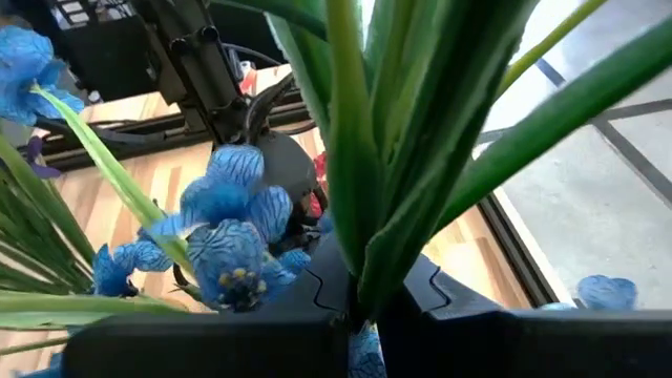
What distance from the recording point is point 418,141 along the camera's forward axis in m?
0.065

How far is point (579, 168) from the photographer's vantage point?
1487mm

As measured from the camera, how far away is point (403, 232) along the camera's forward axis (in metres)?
0.069

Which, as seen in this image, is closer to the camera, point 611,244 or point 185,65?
point 185,65

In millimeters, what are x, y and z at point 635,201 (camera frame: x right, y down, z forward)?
(1209, 59, 1353)

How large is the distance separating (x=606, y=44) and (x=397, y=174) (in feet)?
8.802

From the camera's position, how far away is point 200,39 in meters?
0.259

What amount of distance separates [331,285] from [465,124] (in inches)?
1.54

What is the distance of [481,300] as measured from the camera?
6.2 cm

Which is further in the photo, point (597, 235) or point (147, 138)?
point (597, 235)

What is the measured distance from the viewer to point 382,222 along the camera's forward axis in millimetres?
75

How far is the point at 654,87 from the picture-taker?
1.745m

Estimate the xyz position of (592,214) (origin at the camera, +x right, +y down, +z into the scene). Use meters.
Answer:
(1.026, 0.113, 1.340)

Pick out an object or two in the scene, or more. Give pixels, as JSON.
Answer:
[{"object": "blooms", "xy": [227, 227]}]

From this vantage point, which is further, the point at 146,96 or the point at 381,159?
the point at 146,96

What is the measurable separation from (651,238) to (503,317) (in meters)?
1.686

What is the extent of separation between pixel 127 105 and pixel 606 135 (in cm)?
191.8

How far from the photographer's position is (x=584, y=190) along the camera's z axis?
1414mm
